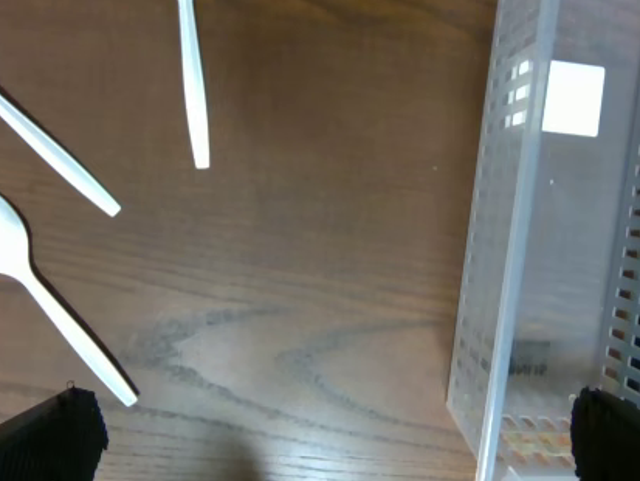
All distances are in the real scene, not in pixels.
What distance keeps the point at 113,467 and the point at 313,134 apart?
0.246 m

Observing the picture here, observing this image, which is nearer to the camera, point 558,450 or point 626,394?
point 558,450

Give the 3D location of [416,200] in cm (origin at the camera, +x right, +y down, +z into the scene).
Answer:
(6.2, -2.5, 32.2)

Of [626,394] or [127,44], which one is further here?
[626,394]

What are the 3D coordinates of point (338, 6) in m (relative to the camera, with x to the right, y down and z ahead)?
(0.011, -0.142, 0.306)

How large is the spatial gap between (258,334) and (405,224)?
0.117m

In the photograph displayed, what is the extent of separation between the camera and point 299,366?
0.326 metres

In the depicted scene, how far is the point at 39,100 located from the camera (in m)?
0.295

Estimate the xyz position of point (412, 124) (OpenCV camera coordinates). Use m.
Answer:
(0.059, -0.073, 0.317)

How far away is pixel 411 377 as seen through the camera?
0.334 metres

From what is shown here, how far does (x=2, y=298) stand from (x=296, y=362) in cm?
18.2

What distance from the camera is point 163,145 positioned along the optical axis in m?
0.304

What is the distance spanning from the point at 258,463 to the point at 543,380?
0.200 metres

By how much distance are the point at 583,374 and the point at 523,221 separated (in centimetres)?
16.7

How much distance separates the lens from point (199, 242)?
0.312 meters

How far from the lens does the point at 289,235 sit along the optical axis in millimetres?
317

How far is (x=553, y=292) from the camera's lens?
1.100 feet

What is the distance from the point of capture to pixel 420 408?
33.7 cm

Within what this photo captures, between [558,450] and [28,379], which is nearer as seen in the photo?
[558,450]

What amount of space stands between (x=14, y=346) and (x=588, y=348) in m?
0.372

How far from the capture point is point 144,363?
1.037ft
